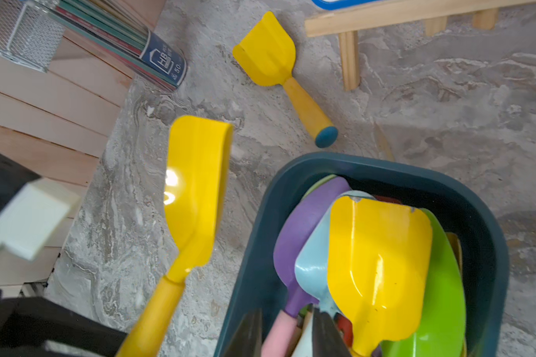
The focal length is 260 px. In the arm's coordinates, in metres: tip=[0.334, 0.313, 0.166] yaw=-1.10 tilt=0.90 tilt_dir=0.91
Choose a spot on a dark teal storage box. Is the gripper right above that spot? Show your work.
Dark teal storage box: at (374, 164)
Where the gripper would land: (360, 300)
Offset right in the image ≈ 0.021 m
Offset up in the image ≈ 0.085 m
Image right, in the arm's axes = (cos(yaw), sin(yaw)) = (cos(-1.10), sin(-1.10)) = (0.454, -0.891)
Image up, in the arm's axes = (-sin(yaw), cos(yaw)) = (0.891, 0.454)
Move = offset right × image right + offset up × image up = 0.021 × (0.454, -0.891) + 0.085 × (0.891, 0.454) = (0.085, 0.020) m
New position = tip + move = (0.334, 0.313) + (0.085, 0.020) = (0.419, 0.333) m
Distance to move = √(0.085² + 0.020²) = 0.087 m
Lined up (within 0.02 m)? 0.087 ≥ 0.02, so no
